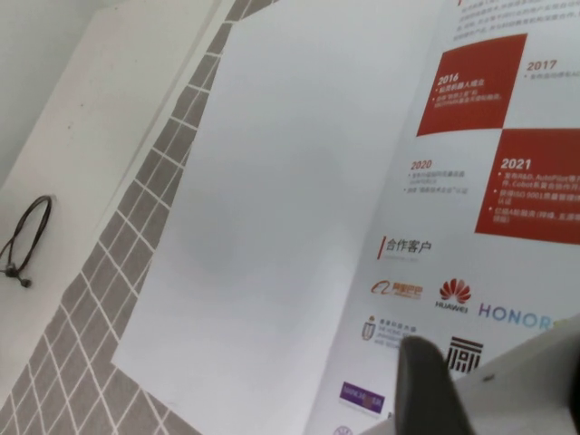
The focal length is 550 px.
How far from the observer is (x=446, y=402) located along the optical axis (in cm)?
8.7

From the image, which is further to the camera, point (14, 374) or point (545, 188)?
point (14, 374)

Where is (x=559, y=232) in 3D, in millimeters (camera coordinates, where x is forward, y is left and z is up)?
(196, -96, -1)

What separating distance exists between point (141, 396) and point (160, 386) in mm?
25

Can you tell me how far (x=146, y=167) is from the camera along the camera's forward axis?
0.571 m

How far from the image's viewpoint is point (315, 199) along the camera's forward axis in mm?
325

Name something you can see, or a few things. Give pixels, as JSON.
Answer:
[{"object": "thin black cord", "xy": [28, 236]}]

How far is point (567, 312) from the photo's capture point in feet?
0.610

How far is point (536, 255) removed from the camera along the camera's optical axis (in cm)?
20.0

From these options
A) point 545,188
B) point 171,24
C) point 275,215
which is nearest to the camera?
point 545,188

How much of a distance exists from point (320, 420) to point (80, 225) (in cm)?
49.1

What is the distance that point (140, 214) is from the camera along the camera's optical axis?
20.91 inches

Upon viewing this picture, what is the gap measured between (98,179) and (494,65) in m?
0.535

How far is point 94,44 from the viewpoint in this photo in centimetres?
98.3

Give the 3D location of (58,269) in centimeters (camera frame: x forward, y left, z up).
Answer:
(64.8, 26.8, -4.7)

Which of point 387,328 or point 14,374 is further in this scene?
point 14,374

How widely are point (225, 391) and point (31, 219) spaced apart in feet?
2.045

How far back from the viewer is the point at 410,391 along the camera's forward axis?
0.296 ft
